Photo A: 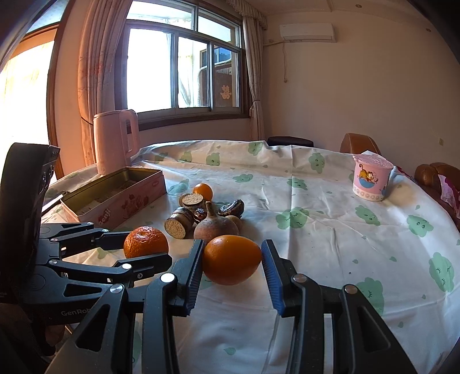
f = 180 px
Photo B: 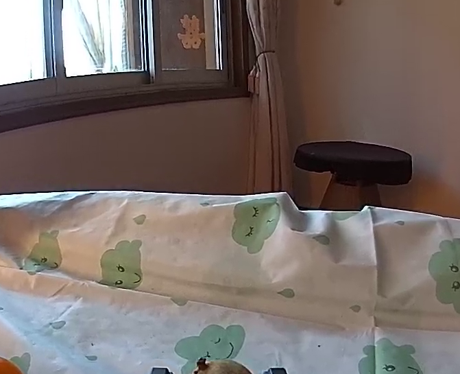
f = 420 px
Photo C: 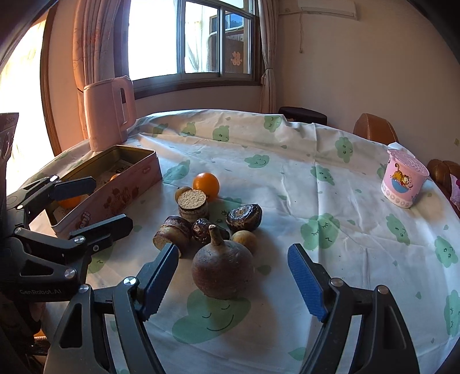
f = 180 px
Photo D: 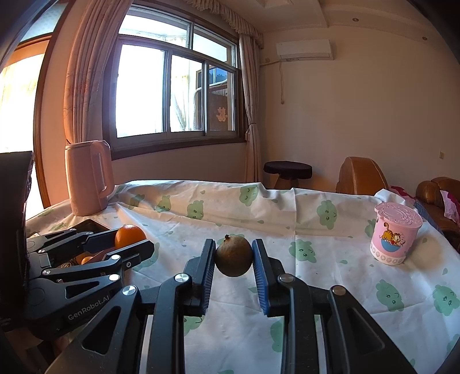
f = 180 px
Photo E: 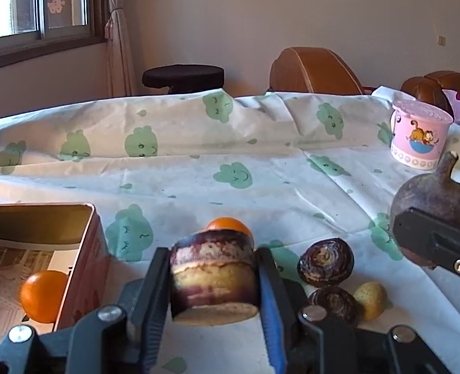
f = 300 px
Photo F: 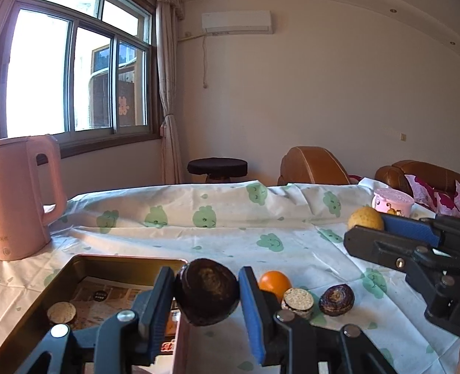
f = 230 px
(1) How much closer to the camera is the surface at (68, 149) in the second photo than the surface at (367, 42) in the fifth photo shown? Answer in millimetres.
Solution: 698mm.
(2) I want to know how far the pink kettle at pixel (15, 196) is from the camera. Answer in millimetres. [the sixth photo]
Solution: 248mm.
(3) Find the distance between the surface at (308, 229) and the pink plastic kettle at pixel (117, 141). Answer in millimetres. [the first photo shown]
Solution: 592mm.
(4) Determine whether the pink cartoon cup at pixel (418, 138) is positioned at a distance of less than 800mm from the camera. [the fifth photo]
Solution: Yes.
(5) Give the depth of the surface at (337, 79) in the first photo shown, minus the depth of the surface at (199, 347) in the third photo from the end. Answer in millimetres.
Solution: 1494mm.
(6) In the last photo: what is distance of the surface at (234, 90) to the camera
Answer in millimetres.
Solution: 2398mm.
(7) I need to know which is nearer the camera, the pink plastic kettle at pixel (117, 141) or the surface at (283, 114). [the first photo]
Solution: The pink plastic kettle at pixel (117, 141).
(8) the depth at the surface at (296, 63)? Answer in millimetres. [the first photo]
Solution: 1827mm.
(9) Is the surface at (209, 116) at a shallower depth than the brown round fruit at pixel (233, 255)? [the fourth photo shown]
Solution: No.
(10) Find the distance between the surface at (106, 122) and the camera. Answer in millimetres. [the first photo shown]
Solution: 424mm.
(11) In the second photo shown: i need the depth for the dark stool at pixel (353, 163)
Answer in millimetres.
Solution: 1889mm.
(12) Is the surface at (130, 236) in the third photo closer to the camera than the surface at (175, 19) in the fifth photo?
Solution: Yes.
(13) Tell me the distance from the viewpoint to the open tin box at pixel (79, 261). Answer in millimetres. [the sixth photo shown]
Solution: 221mm.
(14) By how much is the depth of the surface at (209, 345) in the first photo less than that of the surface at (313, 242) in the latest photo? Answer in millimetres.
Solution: 268mm.
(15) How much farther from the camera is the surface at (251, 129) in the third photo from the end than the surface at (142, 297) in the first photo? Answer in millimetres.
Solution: 2137mm.
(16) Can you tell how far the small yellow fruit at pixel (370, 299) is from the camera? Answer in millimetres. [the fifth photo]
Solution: 172mm.
